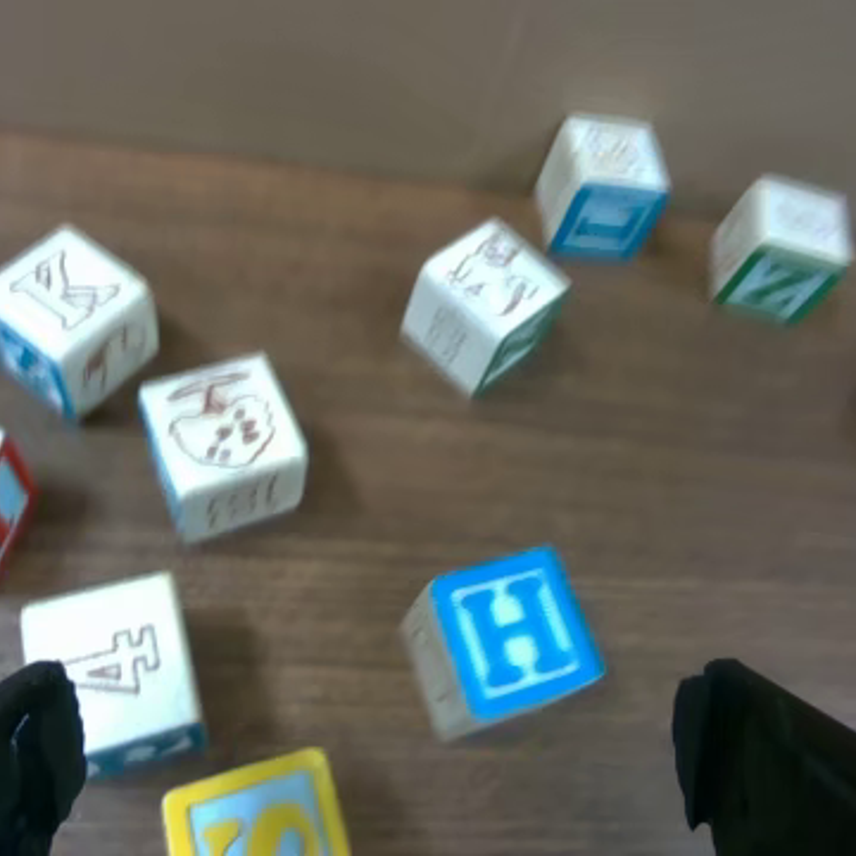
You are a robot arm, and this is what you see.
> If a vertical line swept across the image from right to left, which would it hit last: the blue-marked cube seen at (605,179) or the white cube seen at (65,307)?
The white cube
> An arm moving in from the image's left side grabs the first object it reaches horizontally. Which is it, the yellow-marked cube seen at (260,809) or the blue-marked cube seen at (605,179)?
The yellow-marked cube
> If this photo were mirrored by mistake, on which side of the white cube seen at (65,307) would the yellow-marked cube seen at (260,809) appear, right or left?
Left
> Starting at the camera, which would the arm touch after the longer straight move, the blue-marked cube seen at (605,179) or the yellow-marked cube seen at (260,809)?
The blue-marked cube
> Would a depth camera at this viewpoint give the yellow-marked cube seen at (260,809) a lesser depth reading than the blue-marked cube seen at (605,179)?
Yes
